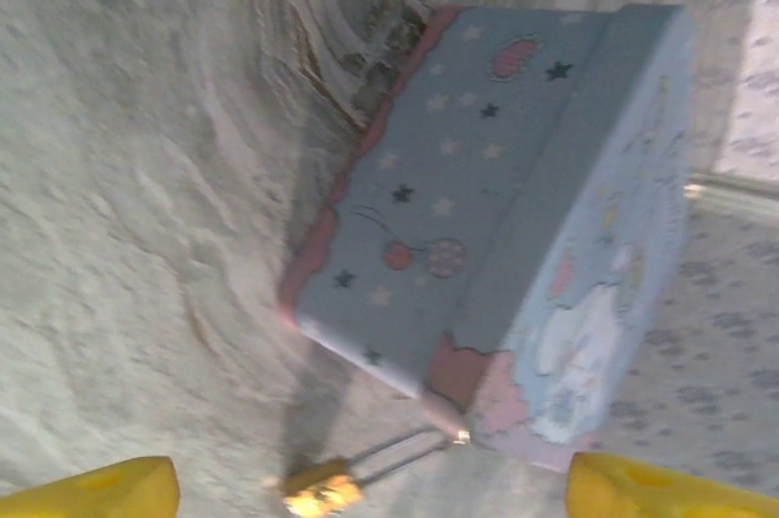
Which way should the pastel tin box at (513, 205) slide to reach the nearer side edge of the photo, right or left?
right
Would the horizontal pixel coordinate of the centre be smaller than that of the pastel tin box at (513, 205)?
yes
